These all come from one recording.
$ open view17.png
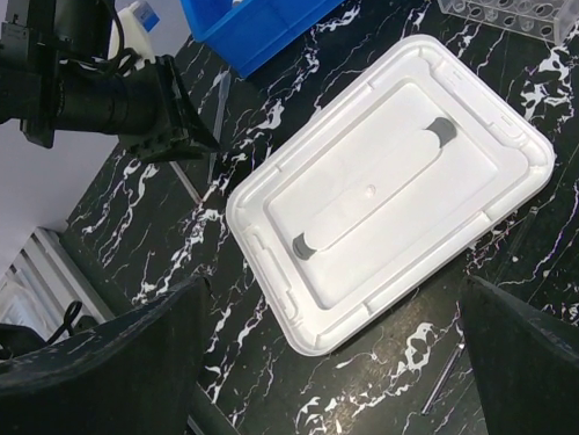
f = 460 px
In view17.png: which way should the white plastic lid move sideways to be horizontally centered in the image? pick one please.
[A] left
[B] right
[A]
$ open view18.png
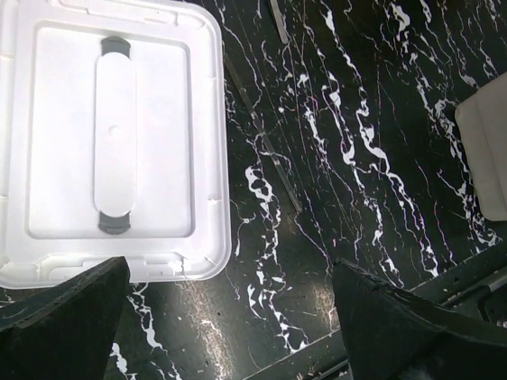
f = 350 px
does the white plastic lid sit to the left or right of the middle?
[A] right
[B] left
[B]
